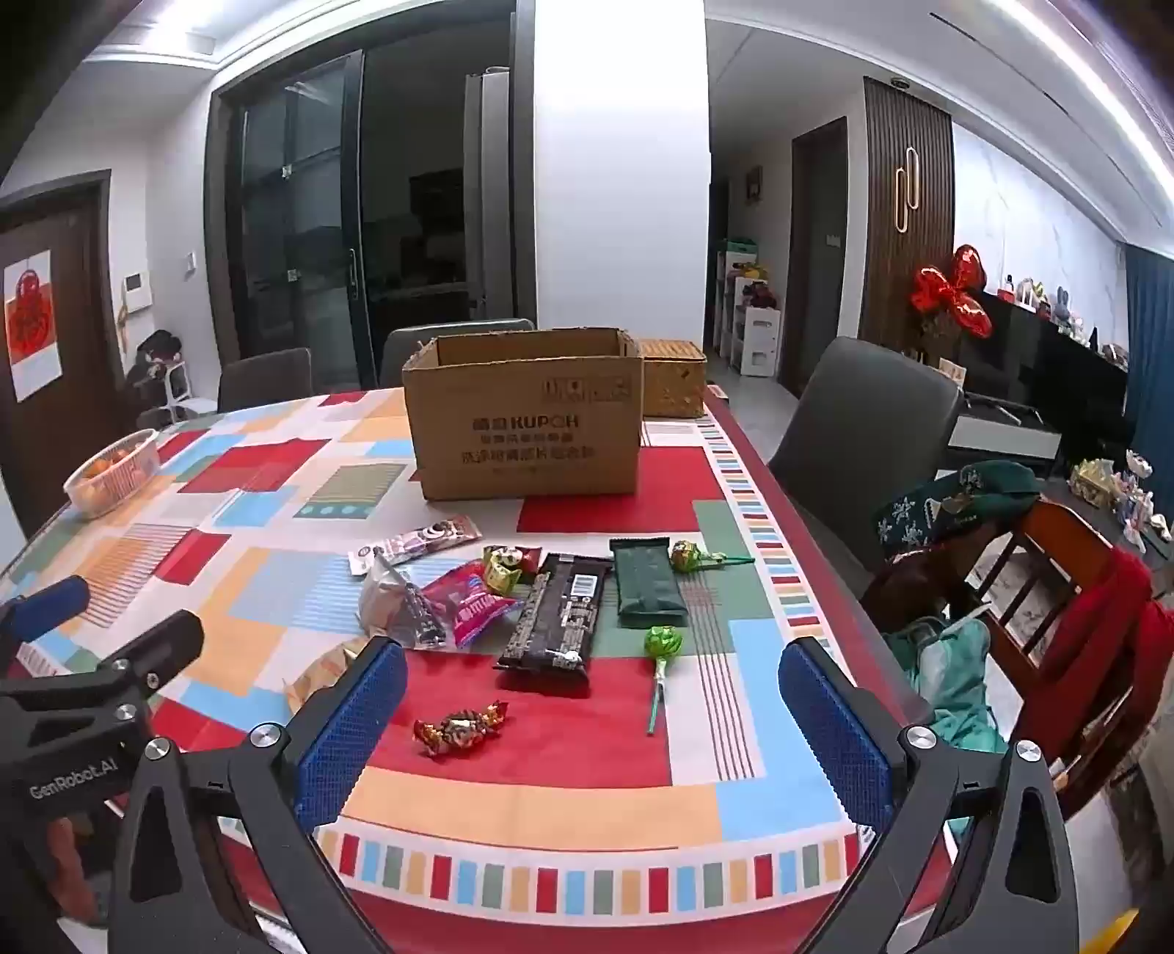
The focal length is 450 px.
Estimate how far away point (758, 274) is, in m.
3.457
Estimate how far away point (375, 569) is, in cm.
30.6
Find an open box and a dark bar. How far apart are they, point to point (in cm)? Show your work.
Open box: pixel (525, 434), depth ≈ 43.2 cm
Dark bar: pixel (558, 621), depth ≈ 30.7 cm
Offset in the image plane ≈ 15.5 cm
Depth offset = 43.2 - 30.7 = 12.5 cm
Straight-line distance = sqrt(offset in the image plane^2 + depth offset^2) = sqrt(15.5^2 + 12.5^2) = 19.9 cm
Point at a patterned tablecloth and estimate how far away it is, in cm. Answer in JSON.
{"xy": [558, 800], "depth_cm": 20.4}
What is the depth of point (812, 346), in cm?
310.2
